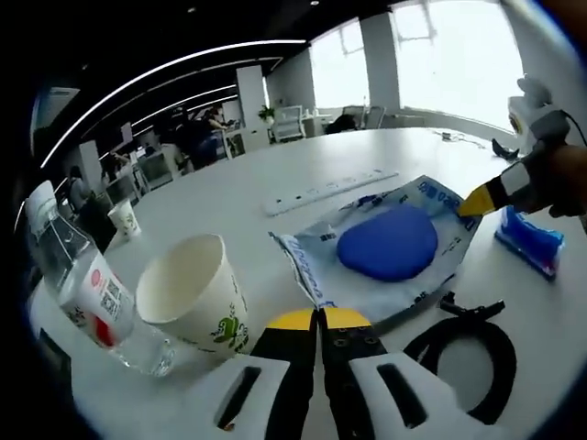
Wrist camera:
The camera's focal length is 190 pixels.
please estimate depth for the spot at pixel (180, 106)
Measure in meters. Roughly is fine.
About 2.0 m.
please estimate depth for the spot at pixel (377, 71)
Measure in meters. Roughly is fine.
Somewhere near 2.1 m.
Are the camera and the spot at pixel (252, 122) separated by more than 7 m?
No.
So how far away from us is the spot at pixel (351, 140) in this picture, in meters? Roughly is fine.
It's about 0.7 m away.
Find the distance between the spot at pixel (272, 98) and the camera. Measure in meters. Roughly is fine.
5.2 m from the camera.
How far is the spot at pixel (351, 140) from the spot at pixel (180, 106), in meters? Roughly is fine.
About 2.9 m.
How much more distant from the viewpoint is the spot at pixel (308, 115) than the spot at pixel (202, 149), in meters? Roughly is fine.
1.2 m.
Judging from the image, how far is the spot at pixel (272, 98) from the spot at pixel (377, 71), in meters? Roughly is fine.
~4.2 m
